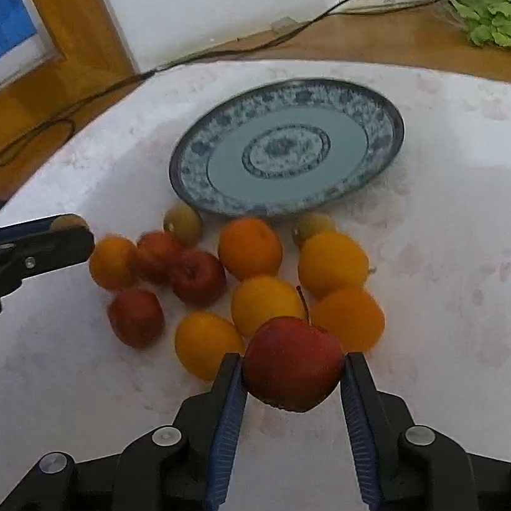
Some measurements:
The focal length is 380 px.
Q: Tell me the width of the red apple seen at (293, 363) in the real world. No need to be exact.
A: roughly 1 inch
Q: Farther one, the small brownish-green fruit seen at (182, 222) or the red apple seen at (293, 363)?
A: That would be the small brownish-green fruit.
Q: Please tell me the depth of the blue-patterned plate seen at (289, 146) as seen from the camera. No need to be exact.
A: Estimated at 11 inches.
